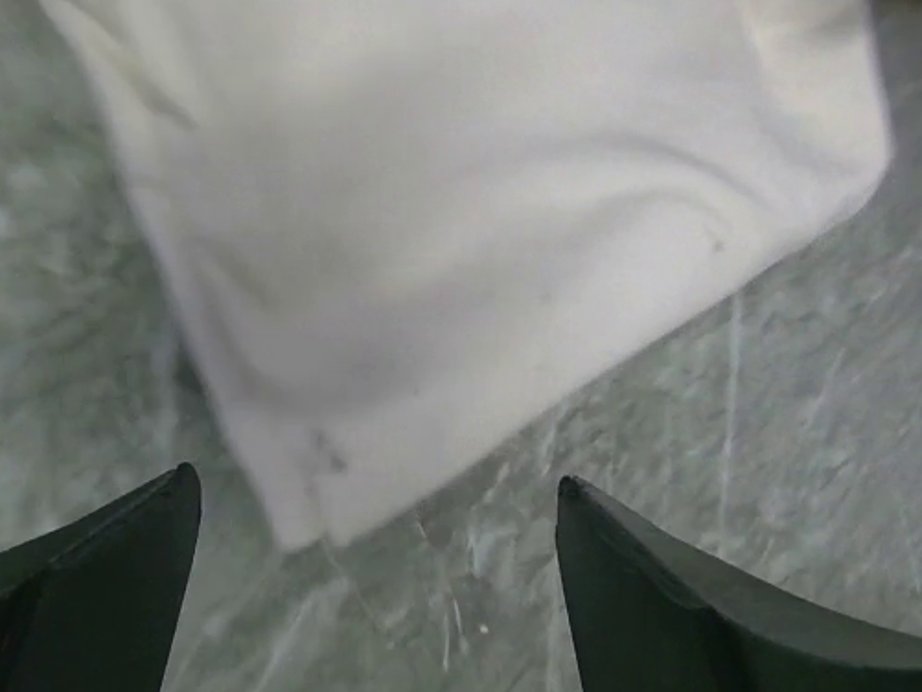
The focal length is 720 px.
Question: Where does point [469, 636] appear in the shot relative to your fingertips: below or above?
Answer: below

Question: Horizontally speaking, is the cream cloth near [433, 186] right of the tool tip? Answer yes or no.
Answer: yes

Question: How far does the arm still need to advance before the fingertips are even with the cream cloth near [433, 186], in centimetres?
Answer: 14.1 centimetres

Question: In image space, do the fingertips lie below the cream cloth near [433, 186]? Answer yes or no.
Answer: yes

